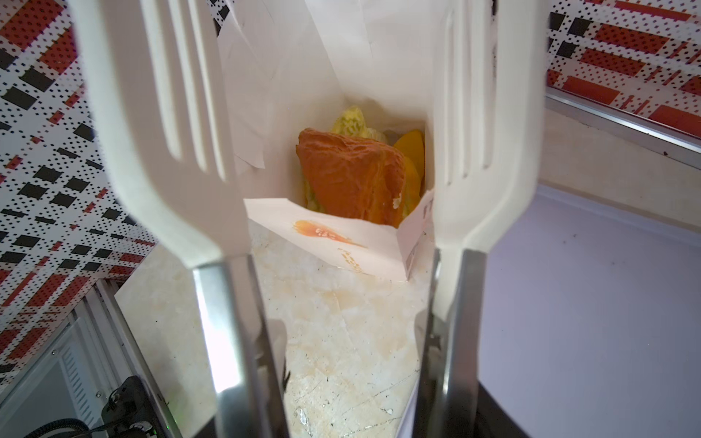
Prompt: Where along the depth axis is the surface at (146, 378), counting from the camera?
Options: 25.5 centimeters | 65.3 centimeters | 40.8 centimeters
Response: 40.8 centimeters

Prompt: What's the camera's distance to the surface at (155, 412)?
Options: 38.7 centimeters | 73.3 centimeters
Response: 38.7 centimeters

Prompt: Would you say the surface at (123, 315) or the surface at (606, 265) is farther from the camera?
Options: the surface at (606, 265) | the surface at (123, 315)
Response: the surface at (123, 315)

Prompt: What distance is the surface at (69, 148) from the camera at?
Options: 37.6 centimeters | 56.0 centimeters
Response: 37.6 centimeters

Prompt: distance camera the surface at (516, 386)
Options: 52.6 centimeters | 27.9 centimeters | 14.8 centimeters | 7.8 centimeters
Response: 27.9 centimeters

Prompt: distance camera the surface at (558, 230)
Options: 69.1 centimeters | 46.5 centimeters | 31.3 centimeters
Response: 31.3 centimeters

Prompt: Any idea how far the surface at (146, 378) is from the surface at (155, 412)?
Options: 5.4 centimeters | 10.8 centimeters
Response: 5.4 centimeters

